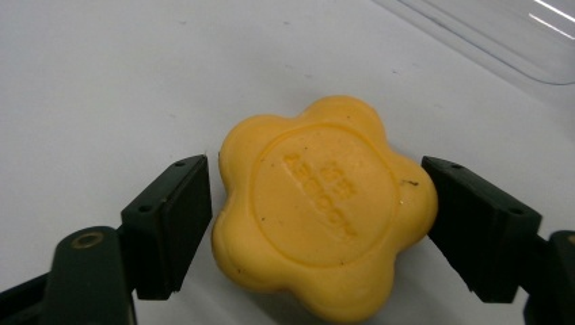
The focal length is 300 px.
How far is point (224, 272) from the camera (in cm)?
6.9
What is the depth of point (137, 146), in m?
0.119
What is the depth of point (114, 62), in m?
0.131
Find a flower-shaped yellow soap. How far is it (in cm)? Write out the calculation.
Location: (330, 206)
Edge pixels: (220, 161), (418, 239)
Size in pixels = sqrt((418 - 220)**2 + (239 - 161)**2) = 213 px
Physical size ~ 5.2 cm
Distance from the camera = focal length * physical size / size in pixels = 300 * 5.2 / 213 = 7.3 cm
